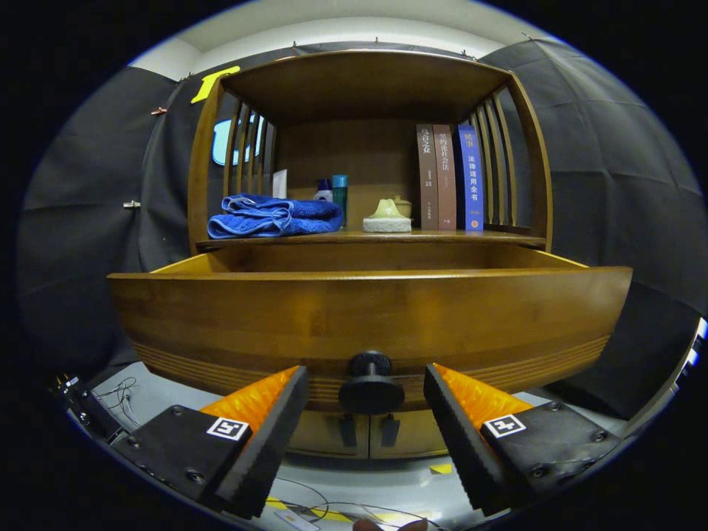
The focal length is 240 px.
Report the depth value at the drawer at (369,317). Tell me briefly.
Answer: 14.0 cm.
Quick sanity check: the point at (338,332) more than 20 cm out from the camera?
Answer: nope
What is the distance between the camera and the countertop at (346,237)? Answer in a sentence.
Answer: The camera is 30.7 cm from the countertop at (346,237).
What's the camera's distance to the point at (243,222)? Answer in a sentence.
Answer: It's roughly 32.1 cm from the lens.
